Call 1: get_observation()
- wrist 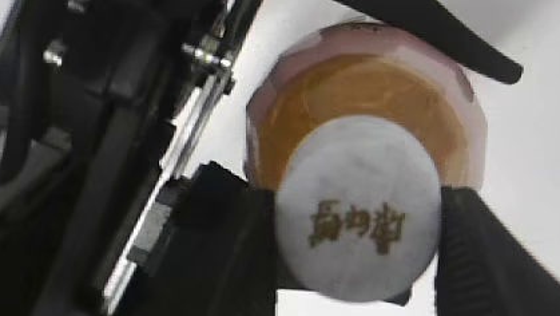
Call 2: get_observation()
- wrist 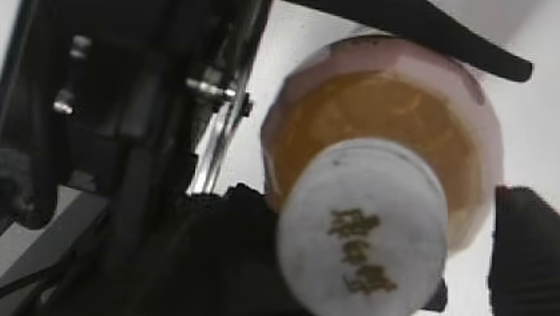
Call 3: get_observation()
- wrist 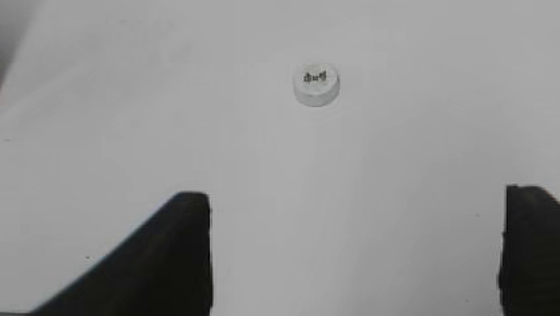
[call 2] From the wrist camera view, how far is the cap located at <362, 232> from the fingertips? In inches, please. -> about 0.4 in
